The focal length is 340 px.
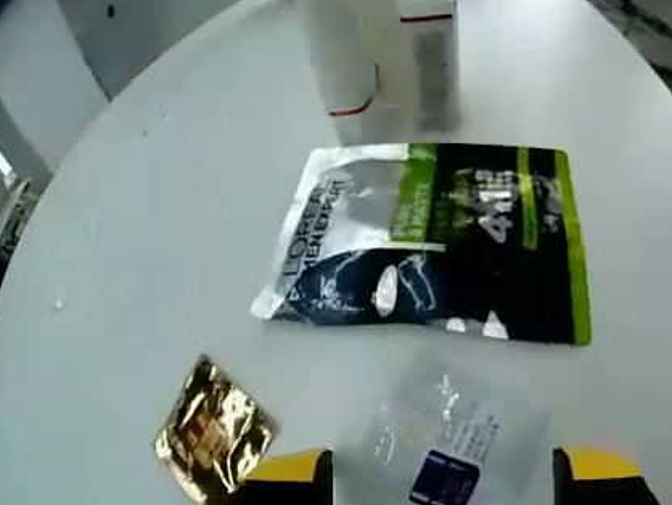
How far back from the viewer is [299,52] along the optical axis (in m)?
0.376

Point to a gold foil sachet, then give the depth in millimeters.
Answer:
(211, 433), 145 millimeters

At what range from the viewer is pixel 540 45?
0.854ft

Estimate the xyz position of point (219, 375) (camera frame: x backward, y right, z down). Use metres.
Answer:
(-0.160, -0.063, 0.058)

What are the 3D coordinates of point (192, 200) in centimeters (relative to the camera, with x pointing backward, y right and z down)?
(-25.2, -11.6, -4.4)

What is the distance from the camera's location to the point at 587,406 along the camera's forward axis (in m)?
0.097

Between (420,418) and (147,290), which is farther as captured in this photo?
(147,290)

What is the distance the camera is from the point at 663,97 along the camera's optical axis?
181 mm

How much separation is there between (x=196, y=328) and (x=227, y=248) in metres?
0.052

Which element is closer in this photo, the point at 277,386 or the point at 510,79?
the point at 277,386

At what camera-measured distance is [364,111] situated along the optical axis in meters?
0.192

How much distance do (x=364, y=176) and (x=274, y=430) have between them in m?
0.144

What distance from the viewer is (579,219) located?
142mm

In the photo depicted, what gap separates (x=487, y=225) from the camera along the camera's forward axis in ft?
0.501

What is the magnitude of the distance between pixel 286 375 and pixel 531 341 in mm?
109

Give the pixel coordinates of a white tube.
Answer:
(323, 8)

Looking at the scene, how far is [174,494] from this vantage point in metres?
0.133

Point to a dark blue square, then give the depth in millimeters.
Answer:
[444, 486], 101 millimeters

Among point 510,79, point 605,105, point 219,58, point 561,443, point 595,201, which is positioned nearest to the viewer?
point 561,443

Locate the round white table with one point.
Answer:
[145, 200]

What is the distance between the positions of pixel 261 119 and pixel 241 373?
0.723 feet

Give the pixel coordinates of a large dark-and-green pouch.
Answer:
[433, 243]
